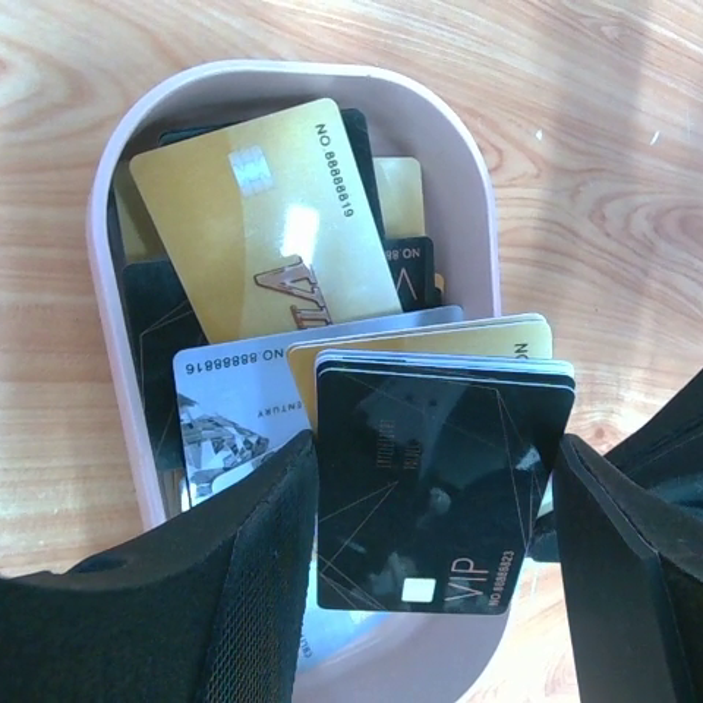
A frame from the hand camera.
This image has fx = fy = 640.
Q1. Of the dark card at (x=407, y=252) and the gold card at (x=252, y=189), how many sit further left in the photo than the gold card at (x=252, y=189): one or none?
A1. none

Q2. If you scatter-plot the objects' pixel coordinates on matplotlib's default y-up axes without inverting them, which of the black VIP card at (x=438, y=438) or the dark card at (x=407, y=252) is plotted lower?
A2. the dark card

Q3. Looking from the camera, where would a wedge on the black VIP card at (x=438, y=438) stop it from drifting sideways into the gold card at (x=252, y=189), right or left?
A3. left

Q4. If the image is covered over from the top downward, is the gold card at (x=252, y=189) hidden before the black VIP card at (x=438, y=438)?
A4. yes

